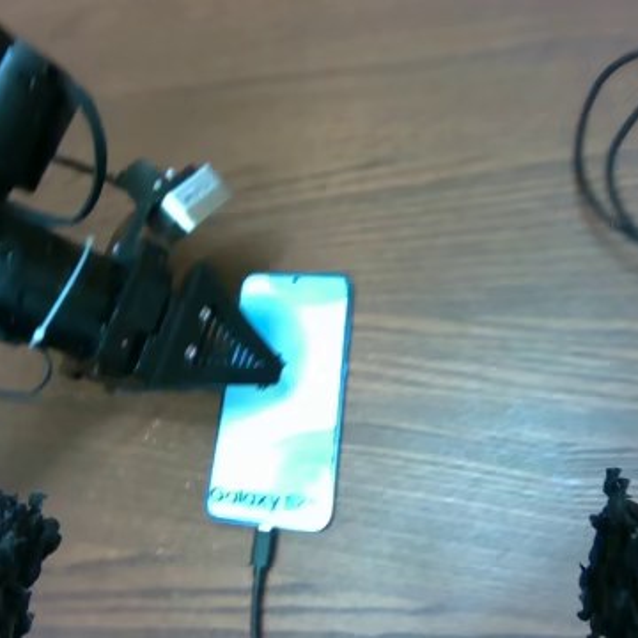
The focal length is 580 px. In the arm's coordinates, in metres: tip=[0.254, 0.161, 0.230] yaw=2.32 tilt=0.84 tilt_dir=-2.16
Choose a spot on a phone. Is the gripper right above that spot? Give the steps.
Phone: at (273, 486)
Where the gripper would land: (434, 543)
Offset right in the picture ~ -0.091 m
Offset up in the picture ~ 0.030 m
Picture right, in the arm's axes = (cos(yaw), sin(yaw)) = (cos(2.32), sin(2.32)) = (-0.681, 0.732)
Picture up, in the arm's axes = (-sin(yaw), cos(yaw)) = (-0.732, -0.681)
Move = offset right * picture right + offset up * picture up = -0.091 * (-0.681, 0.732) + 0.030 * (-0.732, -0.681) = (0.040, -0.087) m
Target = tip + move = (0.254, 0.161) + (0.040, -0.087) = (0.294, 0.074) m
Distance to move = sqrt(0.040**2 + (-0.087)**2) = 0.096 m
Lined up (within 0.02 m)? 0.096 >= 0.02, so no
